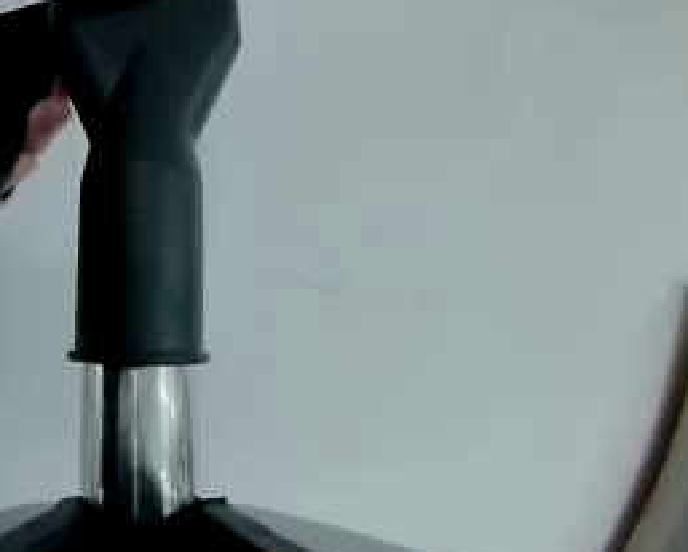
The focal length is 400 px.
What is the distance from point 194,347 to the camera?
0.090 m

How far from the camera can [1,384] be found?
0.733 feet

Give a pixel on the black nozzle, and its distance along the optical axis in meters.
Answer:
(153, 30), 0.093 meters

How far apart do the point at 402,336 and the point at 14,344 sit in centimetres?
34.2

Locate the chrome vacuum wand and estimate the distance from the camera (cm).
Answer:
[140,513], 7.8 cm

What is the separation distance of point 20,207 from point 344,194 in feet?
0.865

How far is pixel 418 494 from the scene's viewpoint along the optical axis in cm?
44.4

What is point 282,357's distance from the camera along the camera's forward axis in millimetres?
344

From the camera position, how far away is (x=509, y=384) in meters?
0.488

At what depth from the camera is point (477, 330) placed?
0.450m

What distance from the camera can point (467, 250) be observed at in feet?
1.408

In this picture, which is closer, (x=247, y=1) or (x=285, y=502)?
(x=247, y=1)

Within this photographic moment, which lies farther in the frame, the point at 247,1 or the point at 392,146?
the point at 392,146

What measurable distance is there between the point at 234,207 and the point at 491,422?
377 millimetres

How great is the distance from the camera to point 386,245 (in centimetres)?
38.2

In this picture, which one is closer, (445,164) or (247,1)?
(247,1)

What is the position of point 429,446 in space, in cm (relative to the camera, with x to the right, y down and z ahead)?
(9.9, 17.5, 44.0)

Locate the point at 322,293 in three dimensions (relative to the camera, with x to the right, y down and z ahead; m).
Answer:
(-0.017, 0.015, 0.356)

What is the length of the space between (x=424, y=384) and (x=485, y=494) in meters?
0.205
